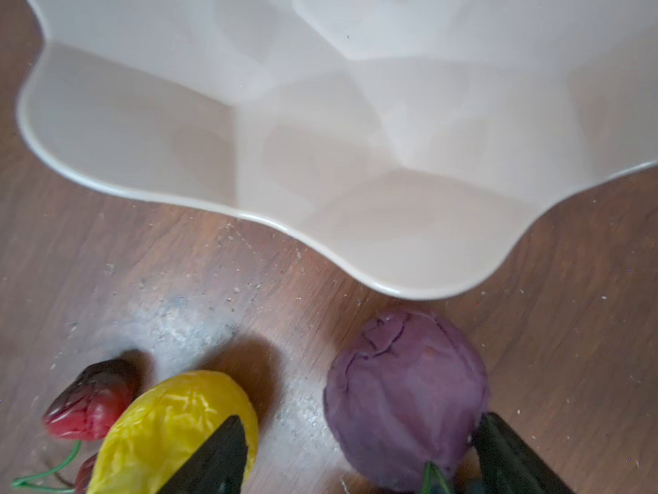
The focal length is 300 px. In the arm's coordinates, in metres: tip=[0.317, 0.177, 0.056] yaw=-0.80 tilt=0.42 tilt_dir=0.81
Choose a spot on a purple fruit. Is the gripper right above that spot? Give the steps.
Purple fruit: pixel (406, 393)
Going straight down, the gripper lands at: (358, 424)
Gap right in the picture ≈ 0.015 m
Gap up in the picture ≈ 0.011 m
Picture right, in the arm's axes = (cos(yaw), sin(yaw)) = (cos(-0.80), sin(-0.80)) = (0.697, -0.717)
Picture up, in the arm's axes = (-sin(yaw), cos(yaw)) = (0.717, 0.697)
Move = gap right × picture right + gap up × picture up = 0.015 × (0.697, -0.717) + 0.011 × (0.717, 0.697) = (0.018, -0.003) m
New position = tip + move = (0.317, 0.177) + (0.018, -0.003) = (0.335, 0.174) m
Distance to move = √(0.018² + (-0.003)²) = 0.018 m
Lined up (within 0.02 m)? 0.018 < 0.02, so yes
